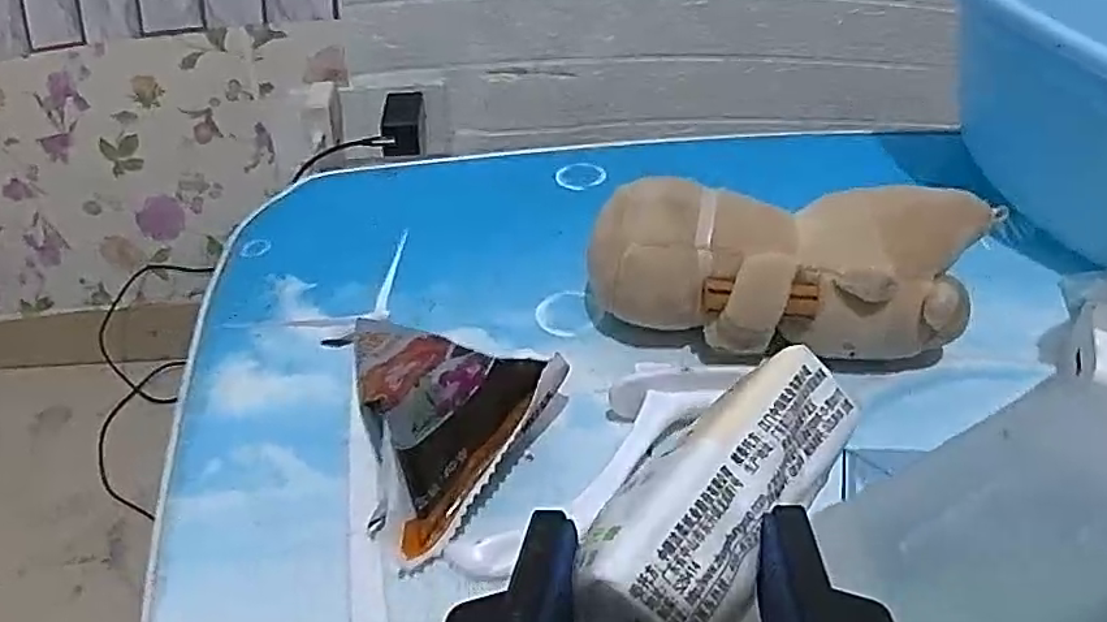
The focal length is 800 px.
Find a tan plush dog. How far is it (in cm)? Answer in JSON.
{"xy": [847, 276], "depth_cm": 20.6}
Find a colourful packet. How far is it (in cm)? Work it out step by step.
Pixel: (442, 405)
Edges: (420, 561), (461, 345)
Apparent size = √((461 - 420)² + (561 - 345)²) = 220 px
Physical size ≈ 5.2 cm
Depth = focal length · physical size / apparent size = 800 · 5.2 / 220 = 18.9 cm
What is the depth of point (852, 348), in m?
0.221
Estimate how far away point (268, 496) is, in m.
0.186
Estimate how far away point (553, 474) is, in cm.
19.9
